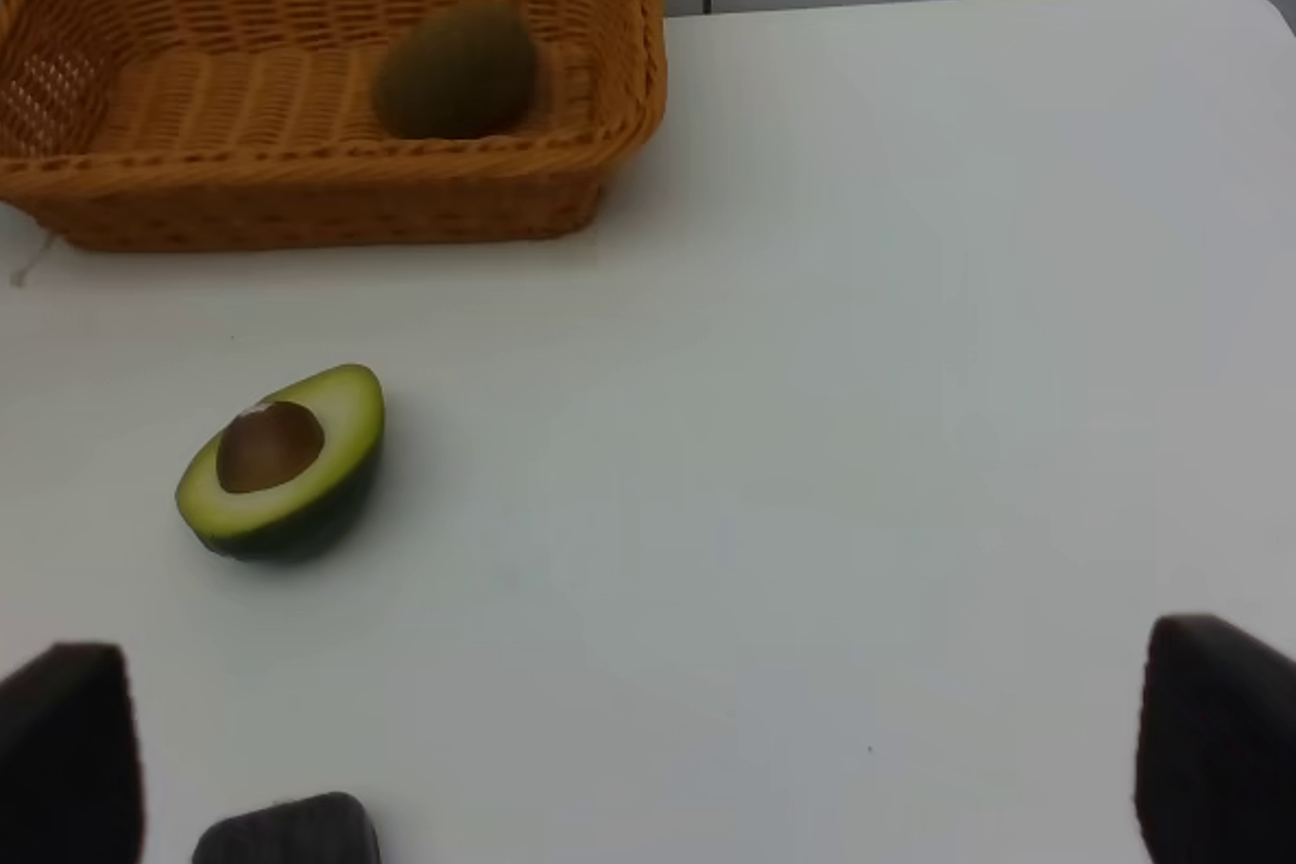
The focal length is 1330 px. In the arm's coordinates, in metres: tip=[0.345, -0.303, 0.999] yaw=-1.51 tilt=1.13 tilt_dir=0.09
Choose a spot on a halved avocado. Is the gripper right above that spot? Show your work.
Halved avocado: at (282, 459)
Spot straight below the gripper: below the image
Gap right in the image ≈ -0.115 m
Gap up in the image ≈ 0.212 m
Image right, in the arm's axes = (cos(yaw), sin(yaw)) = (cos(-1.51), sin(-1.51)) = (0.061, -0.998)
Image up, in the arm's axes = (-sin(yaw), cos(yaw)) = (0.998, 0.061)
Move = gap right × image right + gap up × image up = -0.115 × (0.061, -0.998) + 0.212 × (0.998, 0.061) = (0.205, 0.128) m
Target = tip + move = (0.345, -0.303) + (0.205, 0.128) = (0.550, -0.175) m
Distance to move = √(0.205² + 0.128²) = 0.242 m
Lined up (within 0.02 m)? 0.242 ≥ 0.02, so no
